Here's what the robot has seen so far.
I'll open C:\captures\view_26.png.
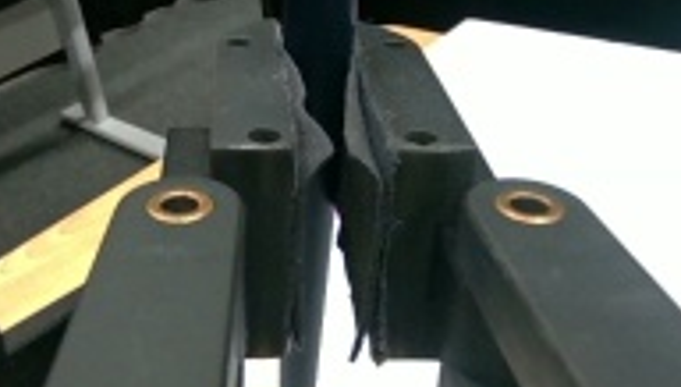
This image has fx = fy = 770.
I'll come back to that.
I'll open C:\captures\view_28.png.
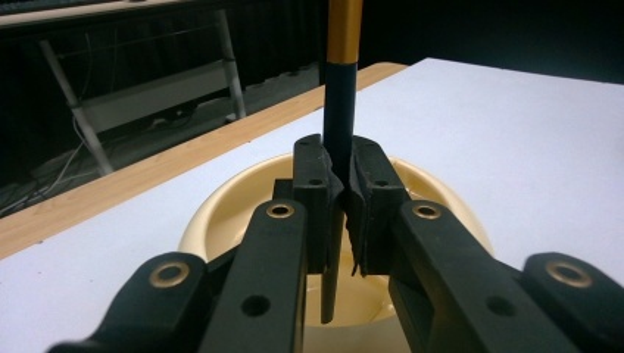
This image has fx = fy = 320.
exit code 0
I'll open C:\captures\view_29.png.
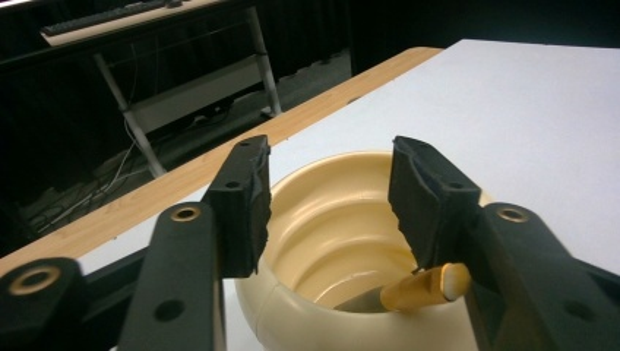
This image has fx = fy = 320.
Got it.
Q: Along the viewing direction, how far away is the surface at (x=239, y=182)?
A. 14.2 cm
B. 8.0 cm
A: B. 8.0 cm
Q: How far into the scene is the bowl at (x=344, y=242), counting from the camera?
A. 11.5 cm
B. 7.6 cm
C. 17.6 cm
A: C. 17.6 cm
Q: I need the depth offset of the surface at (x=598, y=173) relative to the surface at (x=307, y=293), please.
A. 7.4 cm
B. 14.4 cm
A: A. 7.4 cm
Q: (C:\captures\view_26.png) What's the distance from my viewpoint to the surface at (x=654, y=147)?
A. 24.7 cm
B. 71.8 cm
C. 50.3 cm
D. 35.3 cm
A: C. 50.3 cm
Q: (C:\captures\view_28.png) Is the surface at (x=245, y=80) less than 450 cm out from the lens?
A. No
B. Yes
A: B. Yes
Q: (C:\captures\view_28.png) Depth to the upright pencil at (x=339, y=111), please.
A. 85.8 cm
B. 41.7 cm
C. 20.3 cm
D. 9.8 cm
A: D. 9.8 cm
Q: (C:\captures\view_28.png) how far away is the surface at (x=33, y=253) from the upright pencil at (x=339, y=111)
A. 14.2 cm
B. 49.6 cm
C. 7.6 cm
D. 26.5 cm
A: D. 26.5 cm
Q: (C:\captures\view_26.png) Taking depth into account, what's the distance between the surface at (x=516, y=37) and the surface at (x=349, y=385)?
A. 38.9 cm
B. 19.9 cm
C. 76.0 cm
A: A. 38.9 cm
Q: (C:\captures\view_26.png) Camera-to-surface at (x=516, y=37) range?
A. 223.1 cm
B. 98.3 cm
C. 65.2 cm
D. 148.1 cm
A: C. 65.2 cm
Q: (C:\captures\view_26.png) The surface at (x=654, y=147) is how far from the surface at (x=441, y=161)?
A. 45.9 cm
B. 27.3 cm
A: A. 45.9 cm
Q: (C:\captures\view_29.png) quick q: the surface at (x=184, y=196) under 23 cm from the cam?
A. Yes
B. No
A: B. No
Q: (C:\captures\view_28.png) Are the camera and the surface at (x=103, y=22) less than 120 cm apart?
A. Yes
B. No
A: A. Yes
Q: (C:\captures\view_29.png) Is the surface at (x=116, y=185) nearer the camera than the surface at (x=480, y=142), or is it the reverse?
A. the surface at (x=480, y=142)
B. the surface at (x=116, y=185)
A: A. the surface at (x=480, y=142)
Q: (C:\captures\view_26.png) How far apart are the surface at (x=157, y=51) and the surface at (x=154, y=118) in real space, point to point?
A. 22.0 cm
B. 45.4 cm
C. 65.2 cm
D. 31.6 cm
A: B. 45.4 cm
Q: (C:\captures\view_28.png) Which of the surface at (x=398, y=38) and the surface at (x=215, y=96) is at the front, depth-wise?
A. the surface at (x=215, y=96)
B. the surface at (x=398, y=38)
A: B. the surface at (x=398, y=38)
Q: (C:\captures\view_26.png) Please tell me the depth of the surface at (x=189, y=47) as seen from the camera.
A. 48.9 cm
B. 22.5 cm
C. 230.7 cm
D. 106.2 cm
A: C. 230.7 cm
